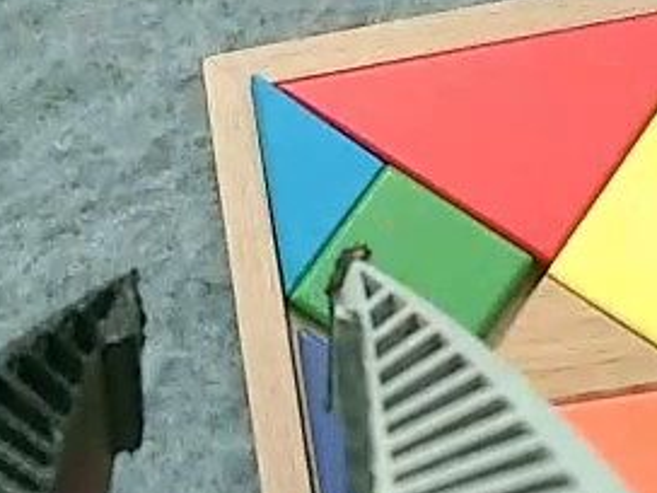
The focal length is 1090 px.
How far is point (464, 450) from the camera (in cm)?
9.5
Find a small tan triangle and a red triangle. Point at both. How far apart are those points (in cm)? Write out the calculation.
Small tan triangle: at (573, 349), depth ≈ 20.9 cm
Red triangle: at (515, 129), depth ≈ 22.6 cm
Offset in the image plane ≈ 4.3 cm
Depth offset = 22.6 - 20.9 = 1.7 cm
Straight-line distance = sqrt(offset in the image plane^2 + depth offset^2) = sqrt(4.3^2 + 1.7^2) = 4.6 cm
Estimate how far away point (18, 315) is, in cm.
24.1
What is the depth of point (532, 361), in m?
0.210
